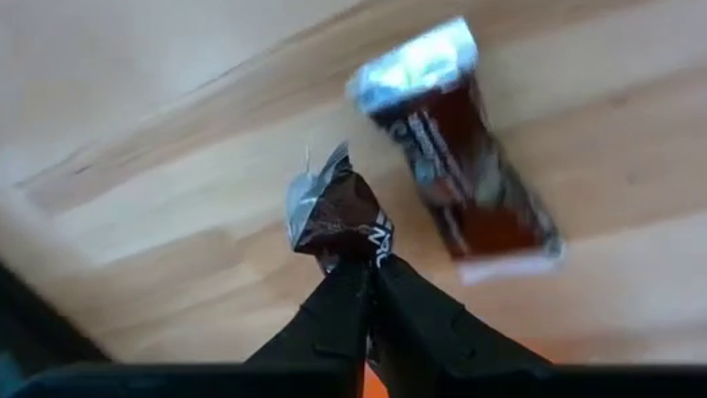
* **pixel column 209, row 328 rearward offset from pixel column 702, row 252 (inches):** 2.3
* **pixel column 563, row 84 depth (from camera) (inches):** 4.2
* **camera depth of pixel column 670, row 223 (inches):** 4.9
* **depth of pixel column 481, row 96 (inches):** 4.4
